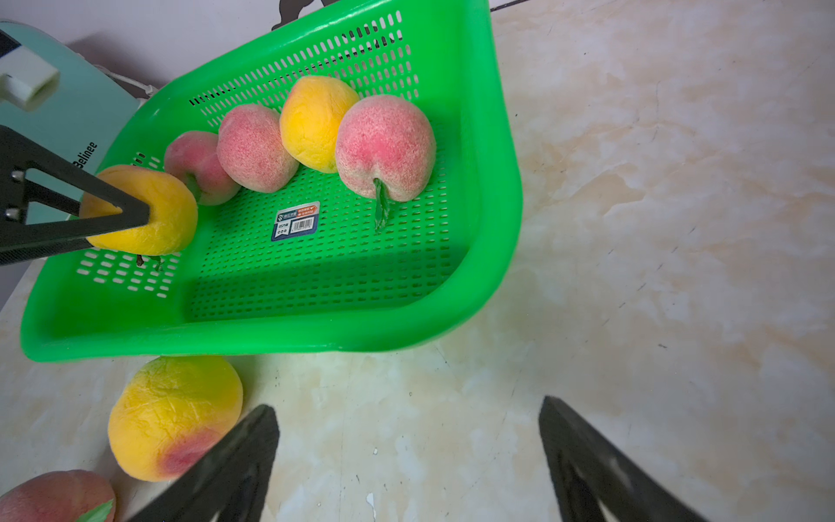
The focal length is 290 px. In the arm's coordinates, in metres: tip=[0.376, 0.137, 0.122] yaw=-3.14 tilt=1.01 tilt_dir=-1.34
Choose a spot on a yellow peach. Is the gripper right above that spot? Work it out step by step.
Yellow peach: at (153, 216)
Where the gripper would land: (468, 424)
Error right in the picture ≈ -0.230 m
Error up in the picture ≈ 0.137 m
Picture right, in the arm's axes = (cos(yaw), sin(yaw)) = (cos(-3.14), sin(-3.14)) = (-1.000, -0.002)
Picture up, in the arm's axes = (-sin(yaw), cos(yaw)) = (0.002, -1.000)
Move = error right · picture right + error up · picture up = -0.230 · (-1.000, -0.002) + 0.137 · (0.002, -1.000) = (0.230, -0.137) m
Goal = tip + move = (0.376, 0.137) + (0.230, -0.137) = (0.606, 0.000) m
Distance to move = √(0.230² + (-0.137)²) = 0.268 m
Lined up (within 0.02 m)? 0.268 ≥ 0.02, so no
